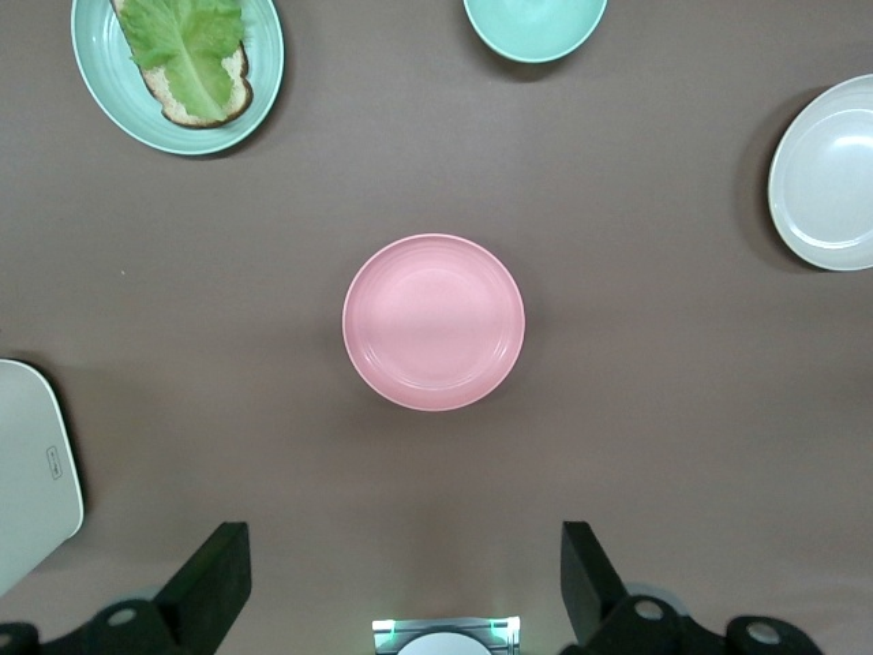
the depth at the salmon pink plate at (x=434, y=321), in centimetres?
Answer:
It's about 60 centimetres away.
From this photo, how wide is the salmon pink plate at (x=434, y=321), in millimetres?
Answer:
About 198 millimetres, judging by the image.
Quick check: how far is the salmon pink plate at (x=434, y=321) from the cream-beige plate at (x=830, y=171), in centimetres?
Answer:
Looks like 45 centimetres.
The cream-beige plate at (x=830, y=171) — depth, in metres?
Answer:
That's 0.56 metres.
